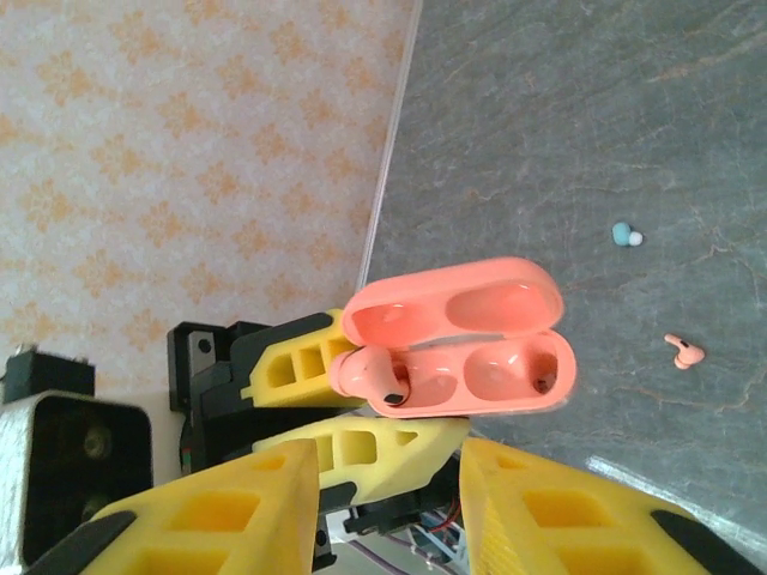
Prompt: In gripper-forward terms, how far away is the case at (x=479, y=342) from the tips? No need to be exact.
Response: Approx. 4 centimetres.

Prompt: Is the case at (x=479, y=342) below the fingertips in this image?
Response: No.

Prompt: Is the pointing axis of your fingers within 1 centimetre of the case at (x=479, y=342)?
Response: No.

